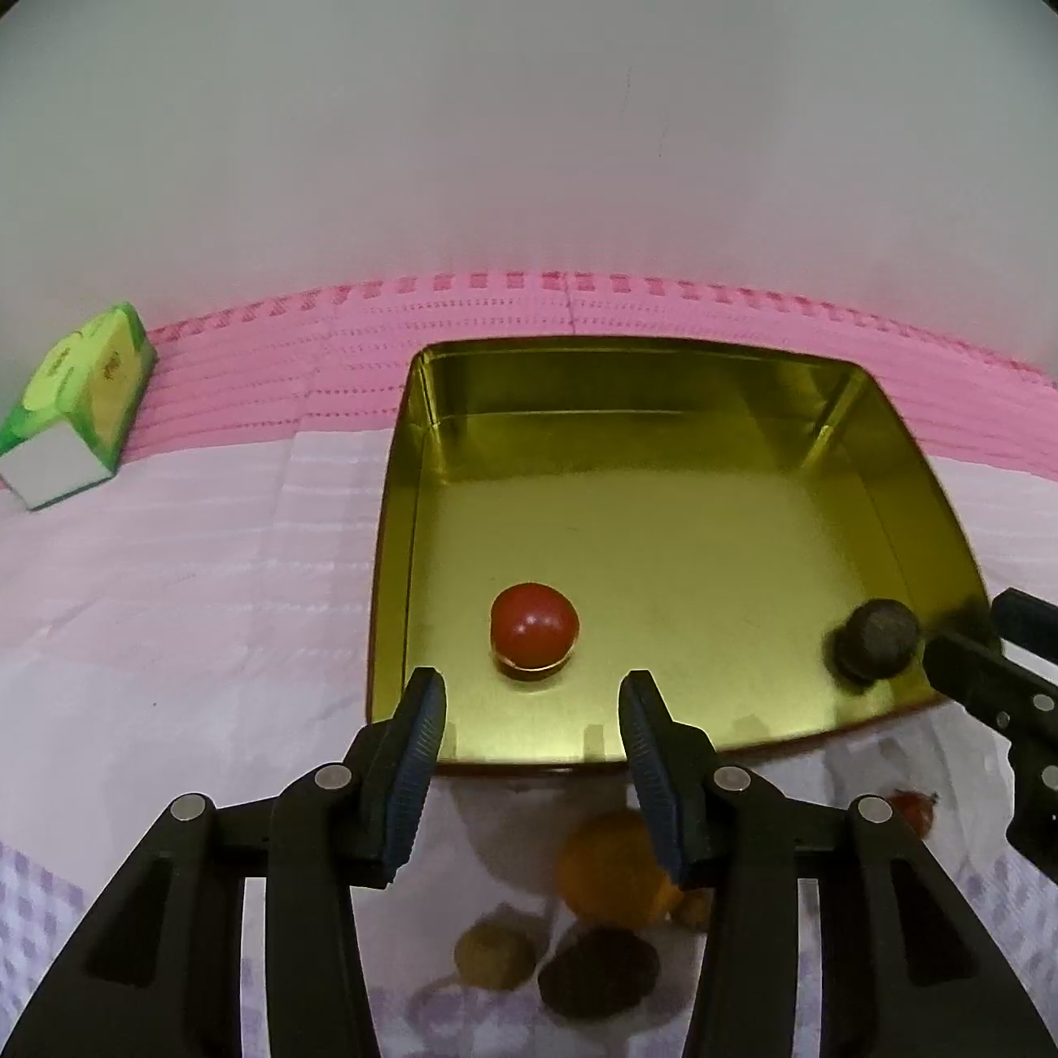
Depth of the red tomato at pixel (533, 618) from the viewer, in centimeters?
16.7 centimeters

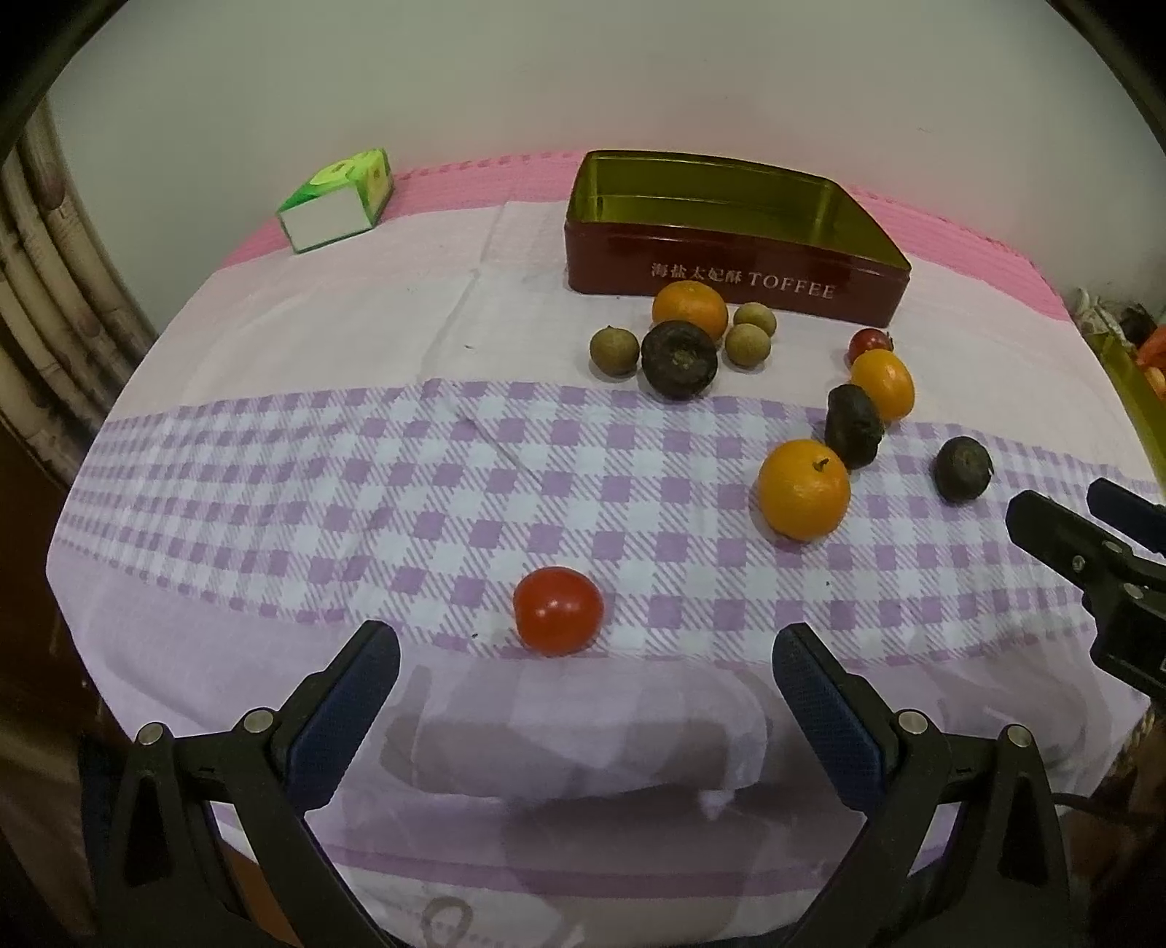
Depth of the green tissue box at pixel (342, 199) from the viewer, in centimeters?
32.6 centimeters

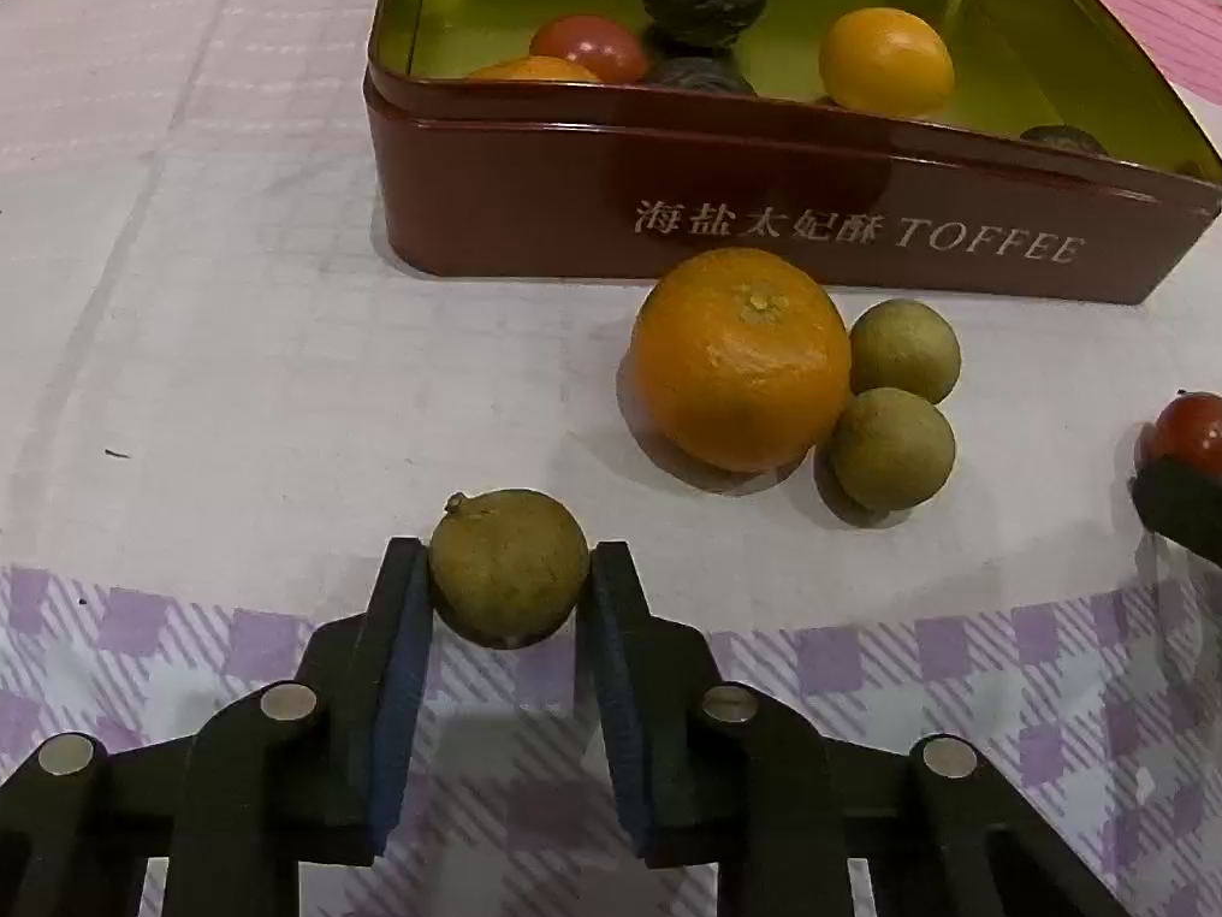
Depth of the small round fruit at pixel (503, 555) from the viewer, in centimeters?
11.1 centimeters

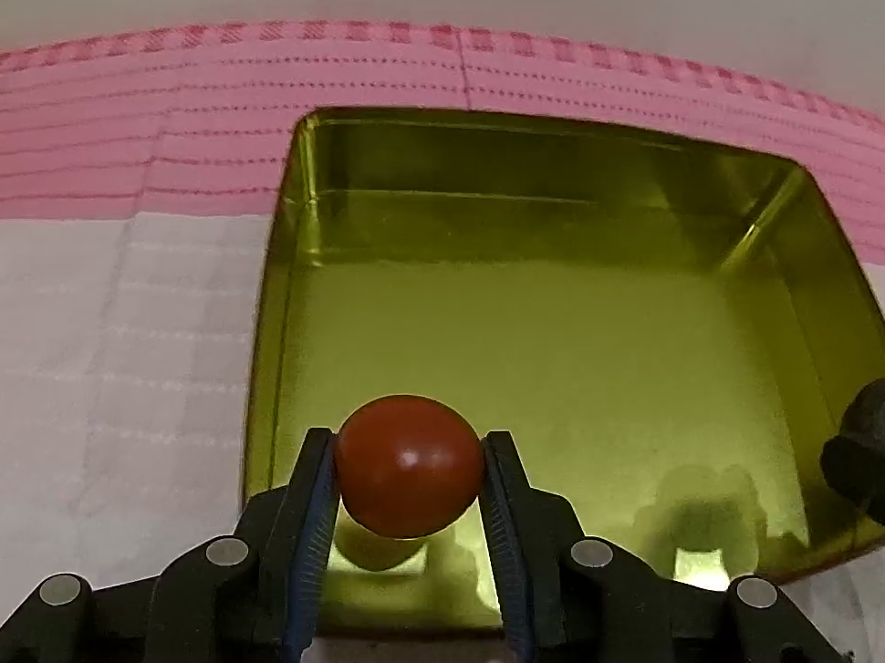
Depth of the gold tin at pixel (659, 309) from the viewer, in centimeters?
22.1 centimeters

